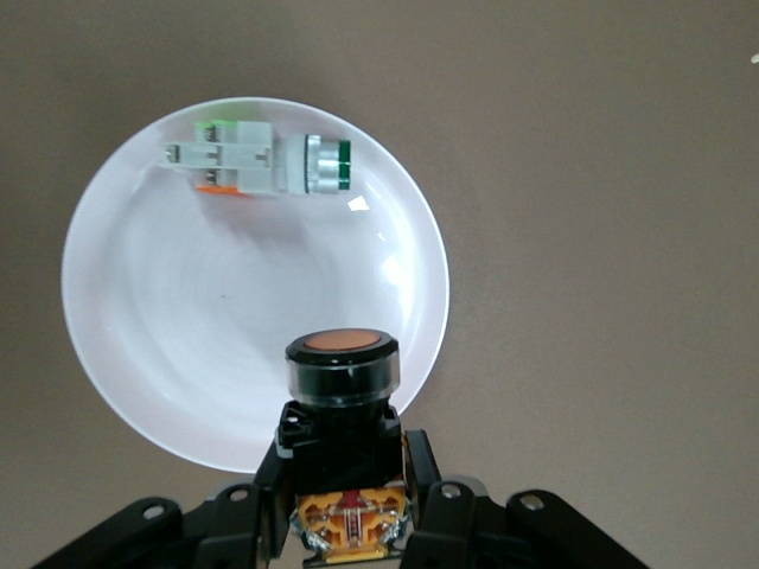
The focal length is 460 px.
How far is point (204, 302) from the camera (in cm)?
23.7
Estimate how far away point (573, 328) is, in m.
0.26
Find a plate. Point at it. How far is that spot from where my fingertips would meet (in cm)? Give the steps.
Where the fingertips would meet: at (352, 453), depth ≈ 16.4 cm
Plate: at (191, 285), depth ≈ 23.5 cm
Forward = object depth - fingertip depth = 23.5 - 16.4 = 7.1 cm
Right of the fingertips ≈ -8.7 cm
Down from the fingertips ≈ -6.0 cm
Total distance = sqrt(forward^2 + right^2 + down^2) = sqrt(7.1^2 + (-8.7)^2 + (-6.0)^2) = 12.7 cm
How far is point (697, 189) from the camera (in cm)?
24.9
